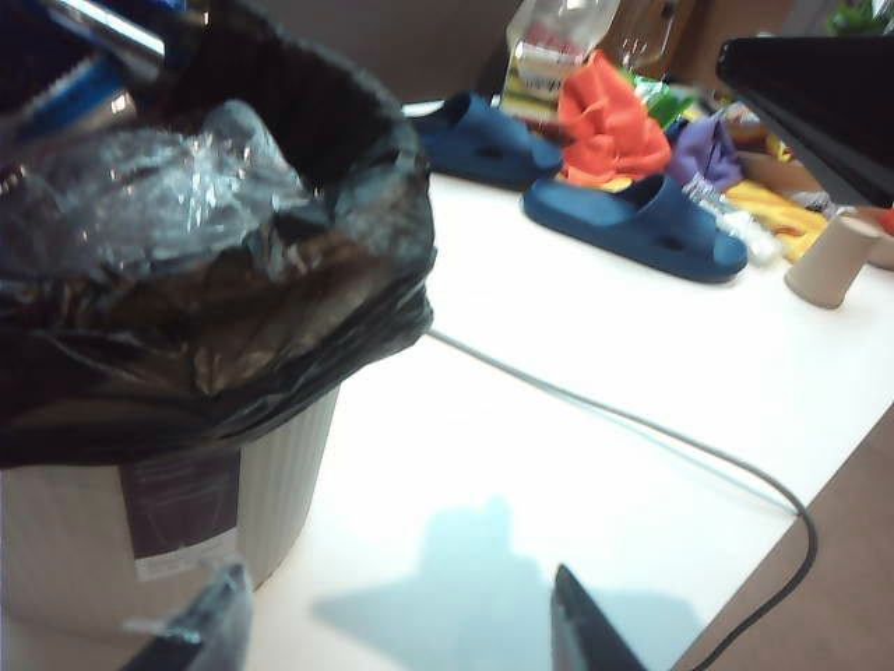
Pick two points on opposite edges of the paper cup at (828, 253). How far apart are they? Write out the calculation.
True size ≈ 6.1 cm
Opposite edges: (814, 242), (855, 275)
Apparent size = √((855 - 814)² + (275 - 242)²) = 53 px
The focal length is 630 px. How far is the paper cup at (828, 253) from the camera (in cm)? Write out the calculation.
Depth = focal length × true size / apparent size = 630 × 6.1 / 53 = 72.5 cm
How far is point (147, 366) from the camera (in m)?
0.157
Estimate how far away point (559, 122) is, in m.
0.876
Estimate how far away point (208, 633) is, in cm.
8.1
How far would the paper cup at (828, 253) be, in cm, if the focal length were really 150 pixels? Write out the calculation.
Depth = focal length × true size / apparent size = 150 × 6.1 / 53 = 17.3 cm
